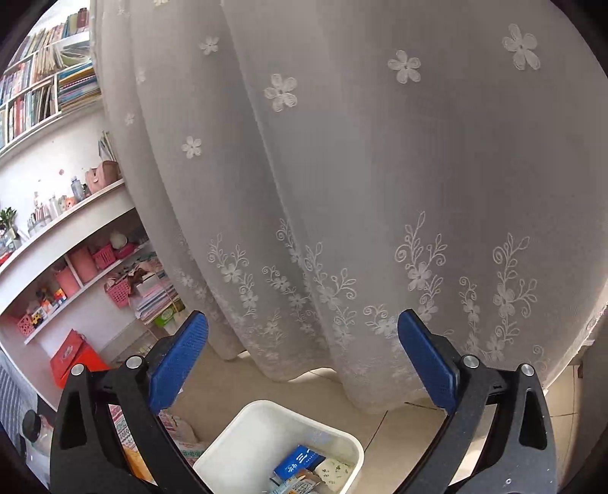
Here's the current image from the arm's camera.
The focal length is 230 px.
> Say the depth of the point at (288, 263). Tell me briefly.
Looks like 45.2 cm.
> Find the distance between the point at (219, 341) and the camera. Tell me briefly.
72.5 cm.
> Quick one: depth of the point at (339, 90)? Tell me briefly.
18.0 cm, roughly.
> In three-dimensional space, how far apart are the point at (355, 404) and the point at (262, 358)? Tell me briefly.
Just about 27.0 cm.
